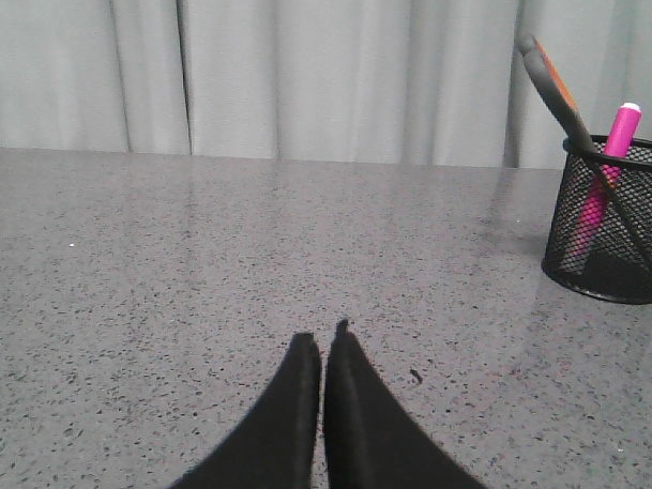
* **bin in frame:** Y
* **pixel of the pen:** <620, 135>
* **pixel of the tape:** Not in frame
